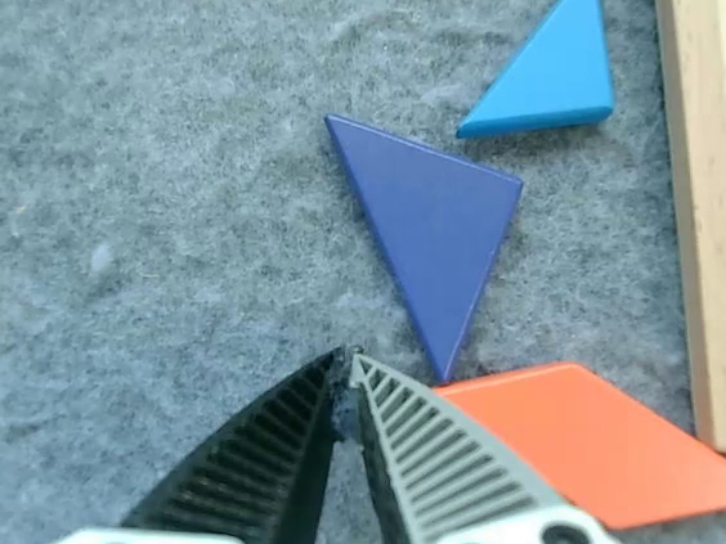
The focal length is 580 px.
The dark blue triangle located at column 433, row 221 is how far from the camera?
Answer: 12.6 centimetres
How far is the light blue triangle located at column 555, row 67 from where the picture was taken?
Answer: 12.6 centimetres
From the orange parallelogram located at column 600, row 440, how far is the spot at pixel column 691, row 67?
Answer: 8.1 centimetres
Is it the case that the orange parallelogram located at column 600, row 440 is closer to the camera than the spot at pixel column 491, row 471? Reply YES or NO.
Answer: NO
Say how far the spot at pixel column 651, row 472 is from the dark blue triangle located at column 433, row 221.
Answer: 6.8 centimetres
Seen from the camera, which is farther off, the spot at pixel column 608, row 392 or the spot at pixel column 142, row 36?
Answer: the spot at pixel column 142, row 36
